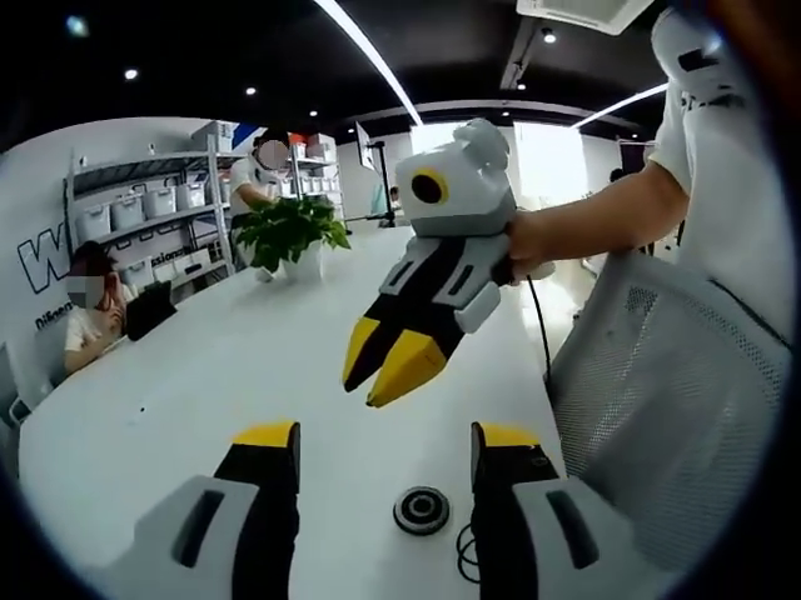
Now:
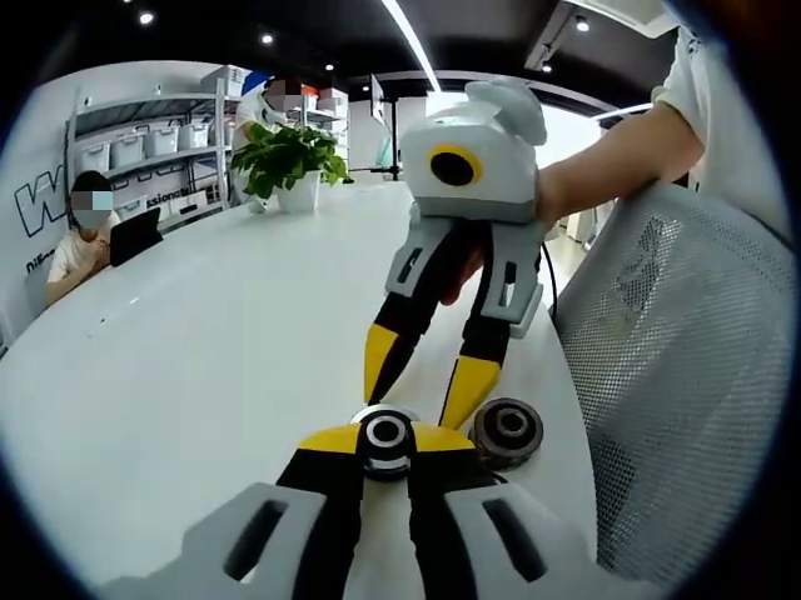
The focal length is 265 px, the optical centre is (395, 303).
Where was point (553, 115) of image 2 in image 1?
[533, 131]
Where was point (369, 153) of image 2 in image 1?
[364, 201]
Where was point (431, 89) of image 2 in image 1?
[413, 124]
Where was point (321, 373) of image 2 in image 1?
[365, 463]
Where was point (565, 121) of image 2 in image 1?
[545, 135]
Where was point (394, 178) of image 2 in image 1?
[391, 223]
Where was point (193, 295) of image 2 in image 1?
[229, 388]
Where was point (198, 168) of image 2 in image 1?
[198, 225]
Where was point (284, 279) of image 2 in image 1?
[312, 371]
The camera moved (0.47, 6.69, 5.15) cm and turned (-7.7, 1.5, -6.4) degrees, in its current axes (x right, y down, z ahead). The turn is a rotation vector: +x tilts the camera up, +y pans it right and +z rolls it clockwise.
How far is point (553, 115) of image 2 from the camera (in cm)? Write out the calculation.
In image 1: (533, 131)
Lens distortion: too large to triangulate
Depth ~ 374.2 cm
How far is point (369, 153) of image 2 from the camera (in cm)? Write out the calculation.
In image 1: (364, 201)
Lens distortion: too large to triangulate
Depth ~ 490.1 cm
